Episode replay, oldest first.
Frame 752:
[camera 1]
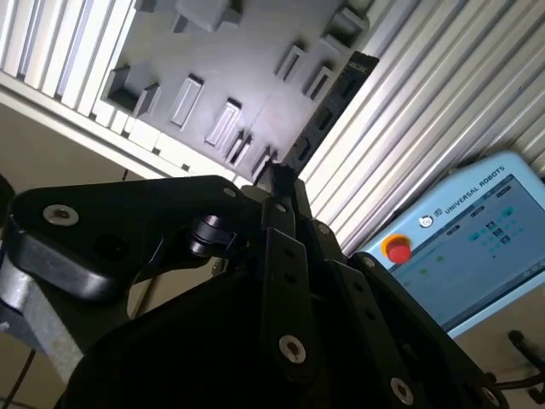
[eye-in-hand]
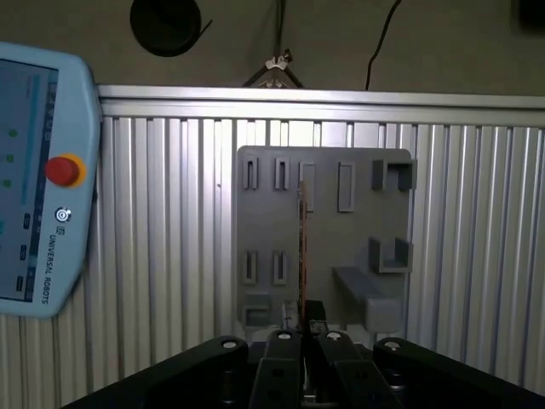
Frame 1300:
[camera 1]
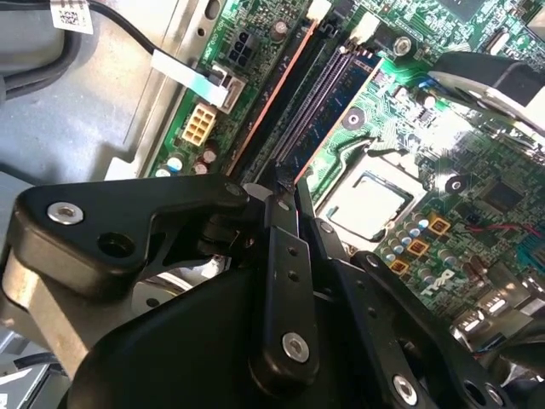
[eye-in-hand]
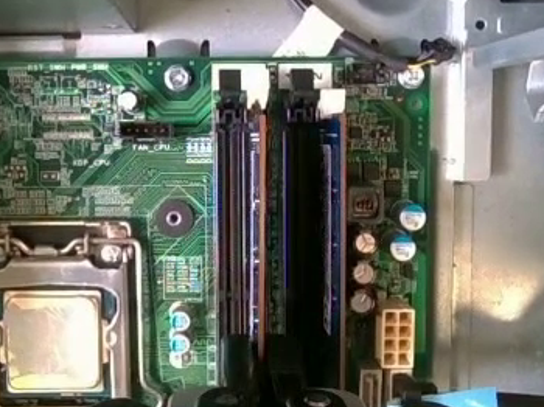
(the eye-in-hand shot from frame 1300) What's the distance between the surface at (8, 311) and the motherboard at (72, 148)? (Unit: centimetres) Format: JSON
{"result_cm": 5.4}
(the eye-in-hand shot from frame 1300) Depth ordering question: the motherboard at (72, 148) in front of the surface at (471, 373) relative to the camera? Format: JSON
{"result": true}
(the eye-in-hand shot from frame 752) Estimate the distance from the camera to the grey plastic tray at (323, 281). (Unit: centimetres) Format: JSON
{"result_cm": 41.0}
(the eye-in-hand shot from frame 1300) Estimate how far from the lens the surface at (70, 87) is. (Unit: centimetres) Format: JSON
{"result_cm": 18.3}
